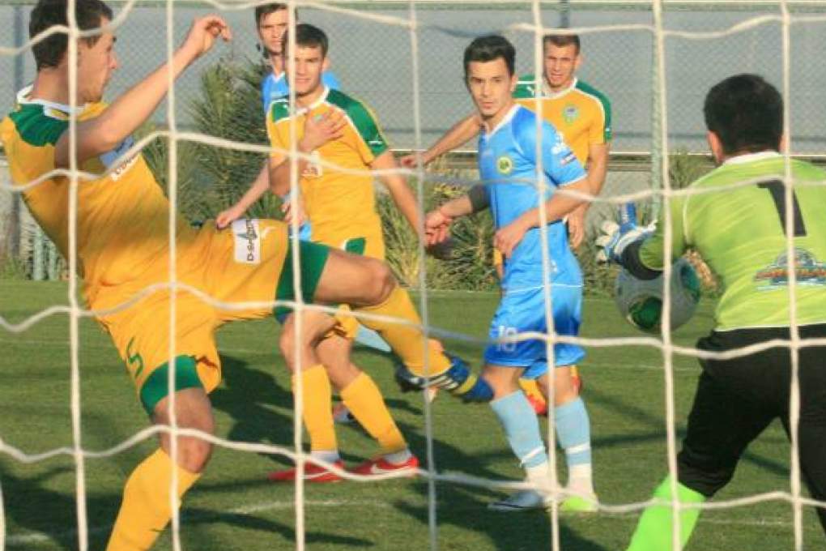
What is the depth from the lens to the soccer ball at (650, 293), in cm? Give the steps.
Opposite edges: (615, 294), (701, 294)
Real size parallel to the image plane ≈ 24.5 cm
Size in the image = 701 - 615 = 86 px
Focal length ≈ 3910 px
Distance = focal length * real size / size in the image = 3910 * 24.5 / 86 = 1113.9 cm
